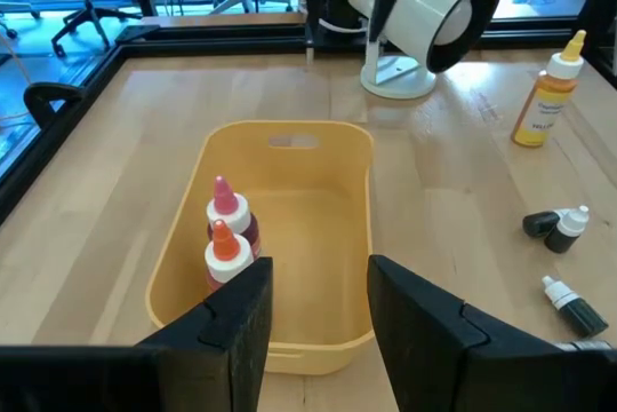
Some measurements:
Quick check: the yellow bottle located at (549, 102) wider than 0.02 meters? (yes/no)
Yes.
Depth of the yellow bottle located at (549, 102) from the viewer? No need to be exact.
38 centimeters.
